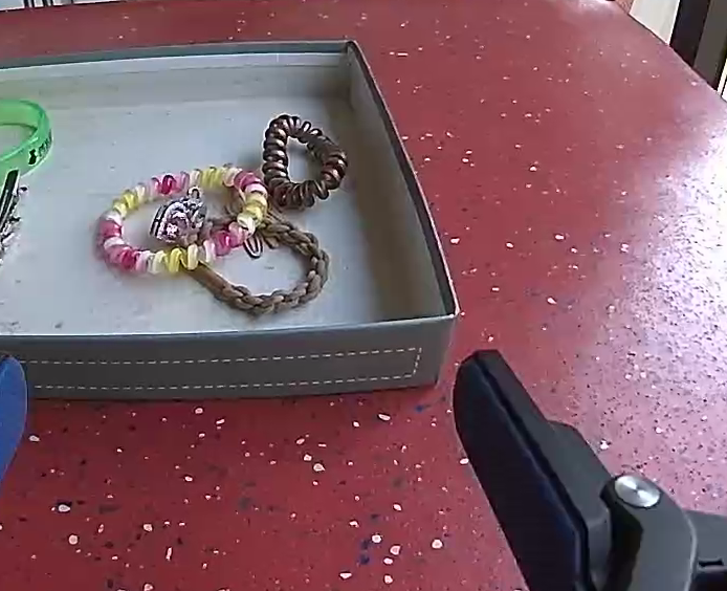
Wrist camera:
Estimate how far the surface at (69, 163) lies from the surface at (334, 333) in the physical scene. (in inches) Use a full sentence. The vector from the surface at (334, 333) to the surface at (69, 163) has a length of 7.4 inches.
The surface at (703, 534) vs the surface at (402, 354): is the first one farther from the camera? no
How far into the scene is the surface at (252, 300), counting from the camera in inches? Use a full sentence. The range from the camera to the surface at (252, 300) is 9.4 inches.
